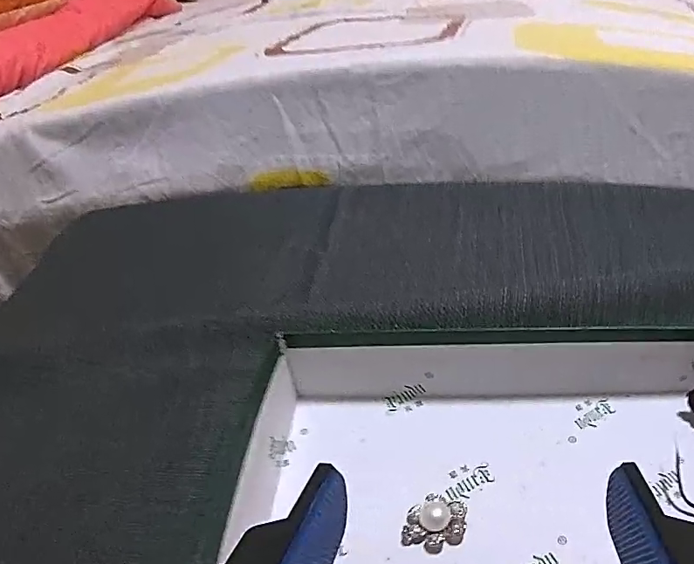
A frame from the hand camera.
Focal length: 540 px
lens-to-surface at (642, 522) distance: 8.2 centimeters
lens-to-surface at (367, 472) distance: 19.2 centimeters
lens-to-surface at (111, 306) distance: 32.5 centimeters
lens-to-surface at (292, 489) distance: 19.2 centimeters
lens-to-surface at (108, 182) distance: 51.5 centimeters
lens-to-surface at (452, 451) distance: 19.3 centimeters
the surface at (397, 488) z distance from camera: 18.4 centimeters
